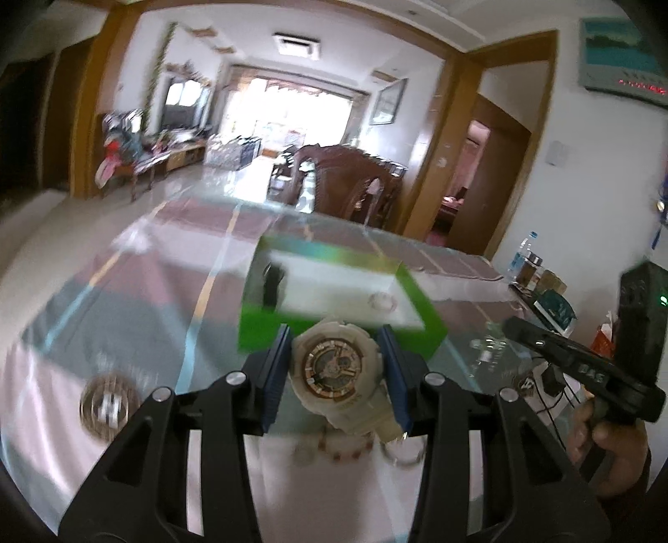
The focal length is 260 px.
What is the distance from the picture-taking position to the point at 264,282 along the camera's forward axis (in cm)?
38.0

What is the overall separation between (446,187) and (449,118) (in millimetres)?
681

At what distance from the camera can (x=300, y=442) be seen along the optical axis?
209 millimetres

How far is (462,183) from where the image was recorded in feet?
14.667

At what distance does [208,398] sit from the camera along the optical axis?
0.198 ft

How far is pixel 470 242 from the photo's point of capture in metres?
3.053

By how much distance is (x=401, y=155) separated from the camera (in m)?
2.923

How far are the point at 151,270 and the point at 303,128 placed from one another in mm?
5810

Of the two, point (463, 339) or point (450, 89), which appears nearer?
point (463, 339)

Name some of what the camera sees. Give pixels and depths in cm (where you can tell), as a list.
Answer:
- cream watch (334,367): 10.7 cm
- green box (308,322)

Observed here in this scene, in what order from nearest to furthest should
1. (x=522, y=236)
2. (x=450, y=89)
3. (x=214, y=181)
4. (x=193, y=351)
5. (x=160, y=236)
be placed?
(x=193, y=351)
(x=160, y=236)
(x=522, y=236)
(x=450, y=89)
(x=214, y=181)

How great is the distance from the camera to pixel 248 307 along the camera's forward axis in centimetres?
25.9

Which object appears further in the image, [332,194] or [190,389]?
[332,194]

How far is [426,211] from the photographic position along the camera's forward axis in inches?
92.74

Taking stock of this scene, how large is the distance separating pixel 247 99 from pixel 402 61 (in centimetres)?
360.3

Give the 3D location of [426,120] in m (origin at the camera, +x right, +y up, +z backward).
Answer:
(0.927, 1.447, -2.171)

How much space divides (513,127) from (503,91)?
0.576m

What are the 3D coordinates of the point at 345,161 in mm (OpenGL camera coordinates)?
(49, 456, -1068)
